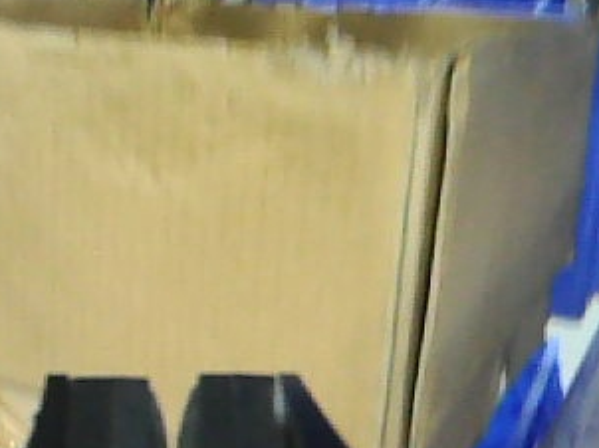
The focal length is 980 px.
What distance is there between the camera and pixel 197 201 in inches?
14.20

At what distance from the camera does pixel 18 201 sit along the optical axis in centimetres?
39.8

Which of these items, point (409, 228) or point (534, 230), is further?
point (534, 230)

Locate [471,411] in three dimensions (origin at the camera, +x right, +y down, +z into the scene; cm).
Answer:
(7.4, 8.2, 45.3)

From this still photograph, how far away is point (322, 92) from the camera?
0.336 m

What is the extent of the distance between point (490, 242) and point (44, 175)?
0.610 feet

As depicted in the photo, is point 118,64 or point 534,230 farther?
point 534,230

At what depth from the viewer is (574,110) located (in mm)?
566

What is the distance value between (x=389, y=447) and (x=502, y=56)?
0.153 m

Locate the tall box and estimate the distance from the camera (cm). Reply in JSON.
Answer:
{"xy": [135, 203], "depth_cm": 36.8}

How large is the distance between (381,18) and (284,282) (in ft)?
1.006

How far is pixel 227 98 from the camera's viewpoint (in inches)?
13.77

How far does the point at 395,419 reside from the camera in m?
0.367

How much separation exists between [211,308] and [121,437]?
27.1cm

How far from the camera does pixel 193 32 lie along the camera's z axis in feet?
2.199

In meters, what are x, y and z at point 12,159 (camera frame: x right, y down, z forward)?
(-0.118, -0.026, 0.395)

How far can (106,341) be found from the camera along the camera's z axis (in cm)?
39.1
